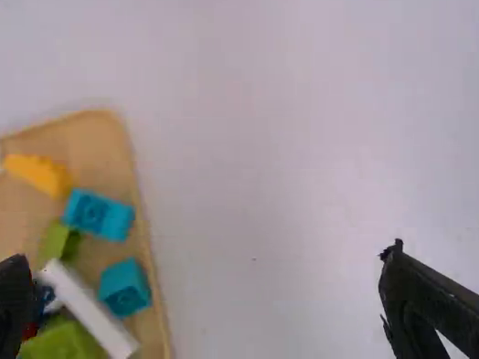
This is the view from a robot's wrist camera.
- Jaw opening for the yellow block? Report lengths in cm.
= 3.0
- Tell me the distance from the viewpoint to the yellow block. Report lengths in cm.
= 31.3
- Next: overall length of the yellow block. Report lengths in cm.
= 6.1
